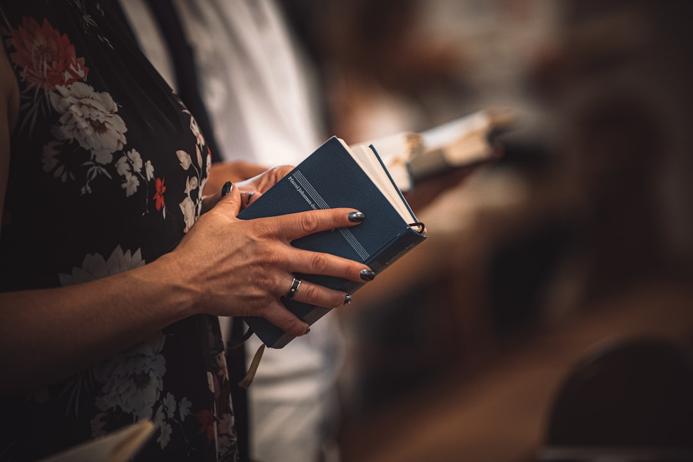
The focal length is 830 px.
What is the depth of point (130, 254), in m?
0.65
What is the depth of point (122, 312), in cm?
61.9
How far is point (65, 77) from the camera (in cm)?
62.3
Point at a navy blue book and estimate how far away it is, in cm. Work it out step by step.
Location: (353, 242)
Edge pixels: (269, 346), (375, 153)
Apparent size = √((375 - 269)² + (346 - 153)²) = 220 px
Physical size ≈ 17.5 cm
Distance = focal length × physical size / apparent size = 830 × 17.5 / 220 = 66.0 cm
